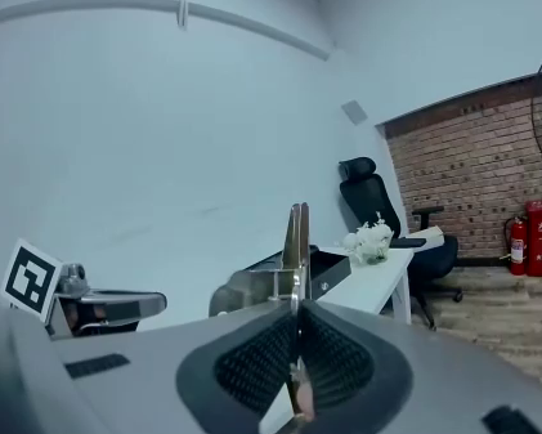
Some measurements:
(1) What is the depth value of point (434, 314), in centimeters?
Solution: 98.3
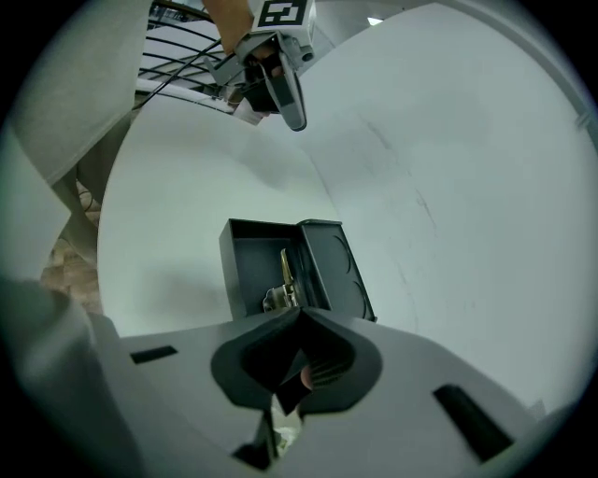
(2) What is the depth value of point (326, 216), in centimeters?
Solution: 48.5
